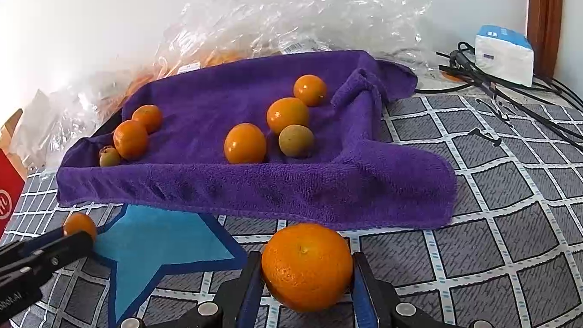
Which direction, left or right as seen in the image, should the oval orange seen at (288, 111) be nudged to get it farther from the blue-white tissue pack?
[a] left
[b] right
[a] left
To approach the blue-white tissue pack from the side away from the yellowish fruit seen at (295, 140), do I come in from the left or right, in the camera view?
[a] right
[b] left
[a] right
